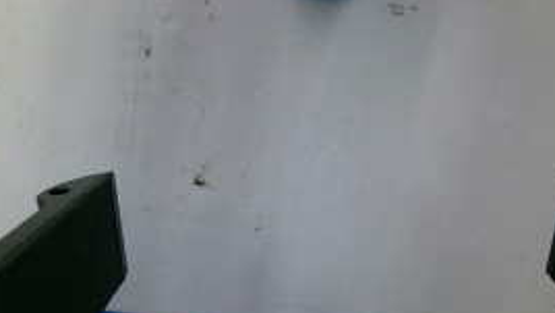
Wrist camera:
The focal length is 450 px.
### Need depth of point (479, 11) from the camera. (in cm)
about 25 cm

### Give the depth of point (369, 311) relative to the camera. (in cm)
about 27 cm

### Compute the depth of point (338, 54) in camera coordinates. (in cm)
about 25 cm

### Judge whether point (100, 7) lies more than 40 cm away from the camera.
no

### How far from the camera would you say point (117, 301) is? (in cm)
about 26 cm

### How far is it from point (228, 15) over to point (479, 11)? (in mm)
about 138 mm

